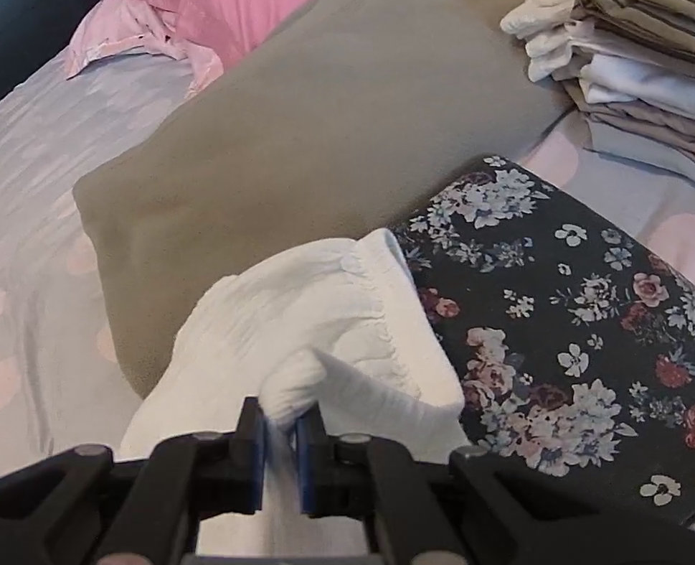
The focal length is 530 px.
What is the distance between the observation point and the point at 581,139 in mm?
402

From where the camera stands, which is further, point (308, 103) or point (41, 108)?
point (41, 108)

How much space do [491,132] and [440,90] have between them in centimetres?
5.5

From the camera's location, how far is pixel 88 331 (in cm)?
45.9

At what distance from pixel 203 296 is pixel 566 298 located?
223 mm

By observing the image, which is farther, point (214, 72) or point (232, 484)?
point (214, 72)

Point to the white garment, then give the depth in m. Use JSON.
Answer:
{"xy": [315, 318], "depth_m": 0.288}

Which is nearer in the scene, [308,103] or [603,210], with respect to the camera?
[603,210]

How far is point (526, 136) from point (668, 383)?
238 millimetres

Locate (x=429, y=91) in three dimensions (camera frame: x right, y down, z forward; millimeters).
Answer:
(69, -154, 414)

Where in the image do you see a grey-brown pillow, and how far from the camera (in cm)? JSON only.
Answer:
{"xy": [308, 117], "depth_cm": 43.4}

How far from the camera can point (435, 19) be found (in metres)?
0.456

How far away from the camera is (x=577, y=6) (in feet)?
1.048

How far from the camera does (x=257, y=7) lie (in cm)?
58.4

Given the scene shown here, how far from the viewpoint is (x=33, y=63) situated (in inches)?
76.41

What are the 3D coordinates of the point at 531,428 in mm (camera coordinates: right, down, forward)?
(93, 72, 250)

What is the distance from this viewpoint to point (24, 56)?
6.234 feet

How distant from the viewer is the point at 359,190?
38.3cm

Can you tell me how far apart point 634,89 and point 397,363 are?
0.264 meters
